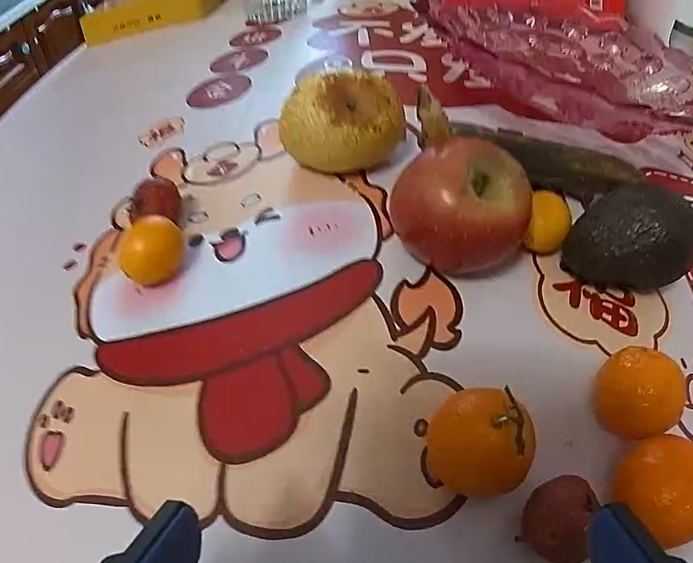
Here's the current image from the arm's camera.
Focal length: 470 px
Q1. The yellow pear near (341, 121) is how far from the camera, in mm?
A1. 242 millimetres

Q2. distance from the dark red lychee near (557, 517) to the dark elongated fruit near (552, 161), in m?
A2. 0.197 metres

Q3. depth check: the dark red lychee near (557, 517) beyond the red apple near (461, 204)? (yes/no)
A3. No

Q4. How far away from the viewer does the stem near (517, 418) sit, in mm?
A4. 139 millimetres

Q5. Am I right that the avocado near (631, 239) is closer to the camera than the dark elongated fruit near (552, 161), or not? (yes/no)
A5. Yes

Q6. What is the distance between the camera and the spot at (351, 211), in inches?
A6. 10.1 inches

